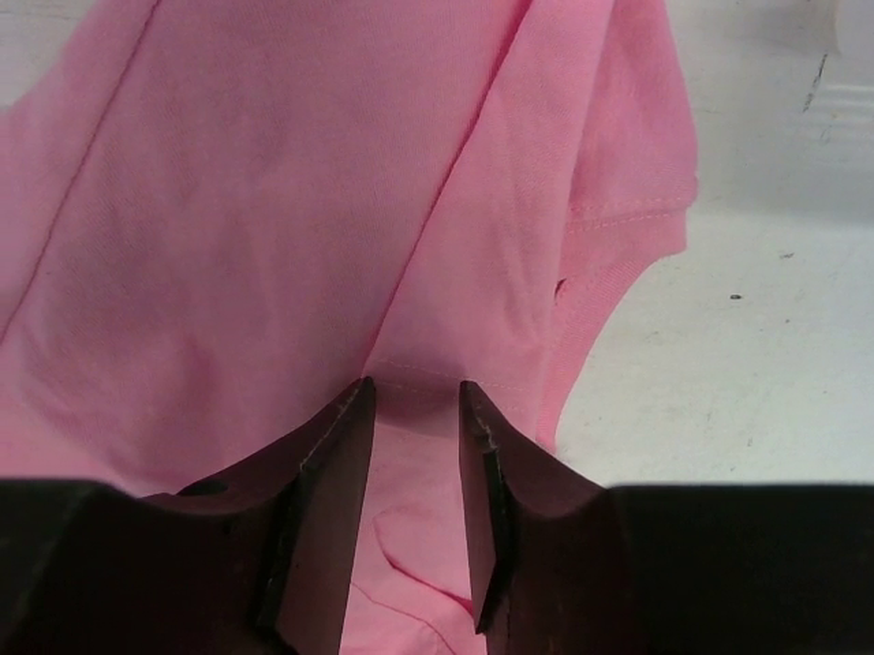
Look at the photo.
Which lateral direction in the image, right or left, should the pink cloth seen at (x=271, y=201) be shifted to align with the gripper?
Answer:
right
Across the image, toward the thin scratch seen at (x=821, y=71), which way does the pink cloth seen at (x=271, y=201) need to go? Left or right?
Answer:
right
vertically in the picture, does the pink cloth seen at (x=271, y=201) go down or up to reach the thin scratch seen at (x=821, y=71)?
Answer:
up
